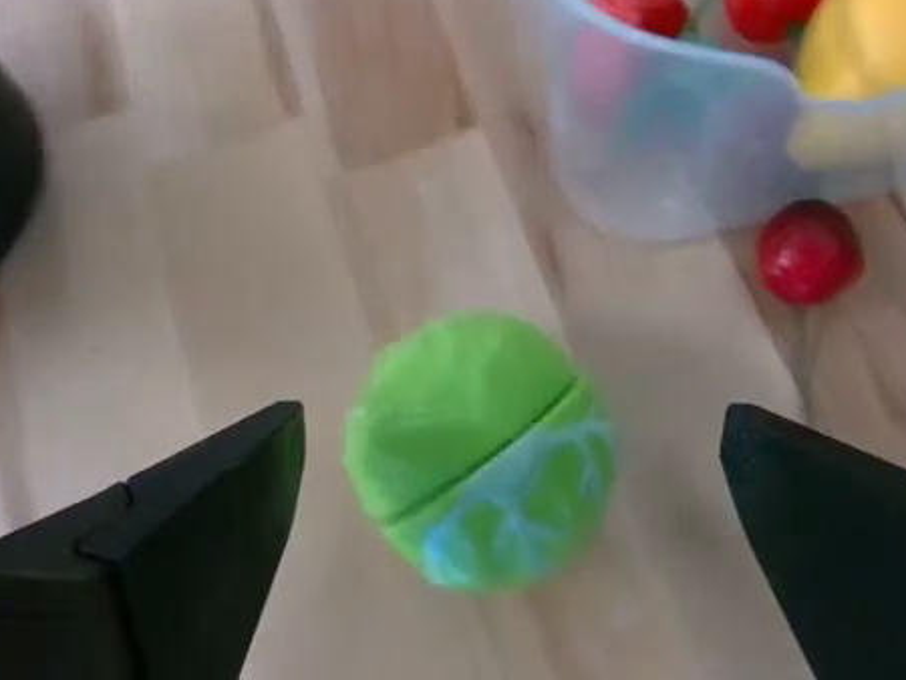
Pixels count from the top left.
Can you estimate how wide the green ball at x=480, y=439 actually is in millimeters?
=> 44 millimetres
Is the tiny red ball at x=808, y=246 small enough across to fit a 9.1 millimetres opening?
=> No
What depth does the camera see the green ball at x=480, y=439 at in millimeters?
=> 108 millimetres
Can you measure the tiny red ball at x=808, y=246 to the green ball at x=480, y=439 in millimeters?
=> 79 millimetres
